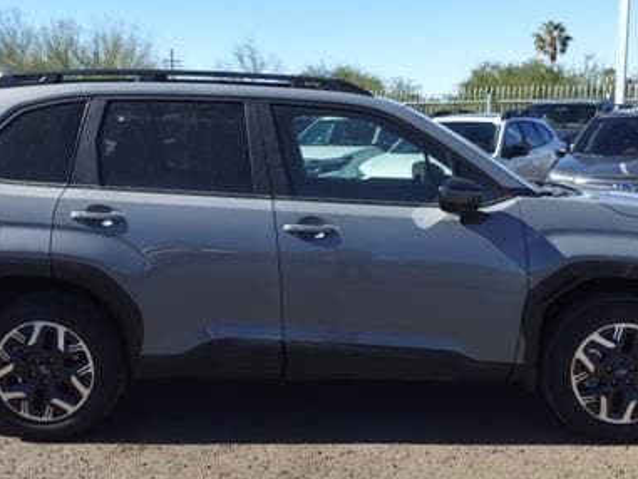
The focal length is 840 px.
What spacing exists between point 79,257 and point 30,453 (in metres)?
1.02

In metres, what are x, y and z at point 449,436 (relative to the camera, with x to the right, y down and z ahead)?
(0.69, 1.03, 4.42)

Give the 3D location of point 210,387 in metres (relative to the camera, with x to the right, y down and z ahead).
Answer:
(-0.67, 0.91, 5.25)

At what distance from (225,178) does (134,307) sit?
0.79 metres

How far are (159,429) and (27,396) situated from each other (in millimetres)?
702

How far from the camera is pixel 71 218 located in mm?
4246

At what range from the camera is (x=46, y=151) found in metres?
4.38

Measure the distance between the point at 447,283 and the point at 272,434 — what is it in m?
1.25

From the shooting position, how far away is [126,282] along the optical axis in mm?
4228

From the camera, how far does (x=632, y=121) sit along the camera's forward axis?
10.3 metres

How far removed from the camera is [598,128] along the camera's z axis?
1049cm

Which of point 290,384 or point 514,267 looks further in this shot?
point 290,384

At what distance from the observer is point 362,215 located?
4.17m

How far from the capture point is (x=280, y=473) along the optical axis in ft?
13.2

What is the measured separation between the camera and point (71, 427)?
14.4 ft

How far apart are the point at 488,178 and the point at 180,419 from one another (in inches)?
84.2

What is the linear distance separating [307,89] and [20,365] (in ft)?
6.79

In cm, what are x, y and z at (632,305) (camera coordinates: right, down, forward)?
(157, 33, 419)

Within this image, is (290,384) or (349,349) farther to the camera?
(290,384)

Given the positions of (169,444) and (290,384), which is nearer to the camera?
(169,444)

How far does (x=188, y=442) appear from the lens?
14.4 ft
